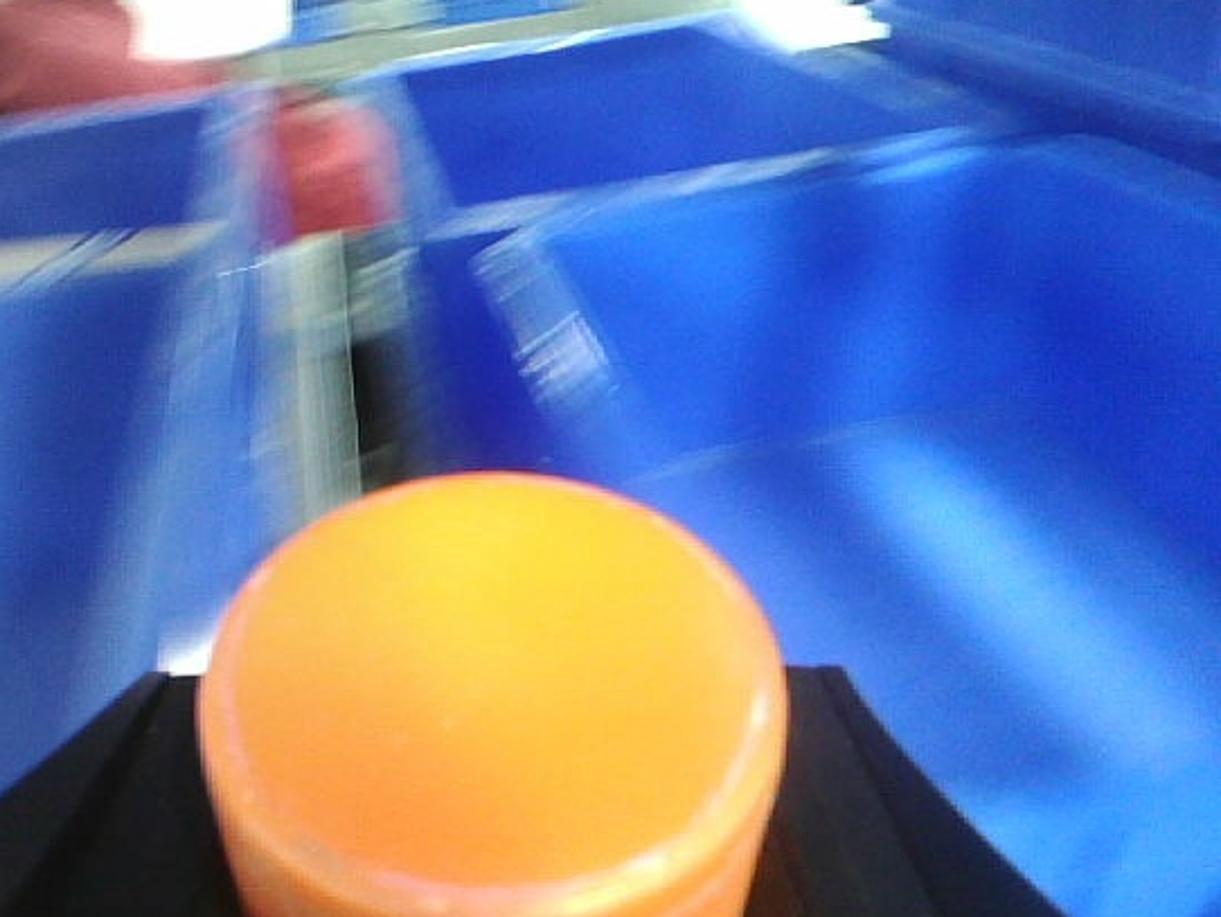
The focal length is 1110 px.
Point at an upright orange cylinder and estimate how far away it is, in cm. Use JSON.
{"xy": [492, 677], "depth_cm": 8.8}
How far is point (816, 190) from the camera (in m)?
0.583
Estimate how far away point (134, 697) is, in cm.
10.6
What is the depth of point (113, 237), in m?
0.864
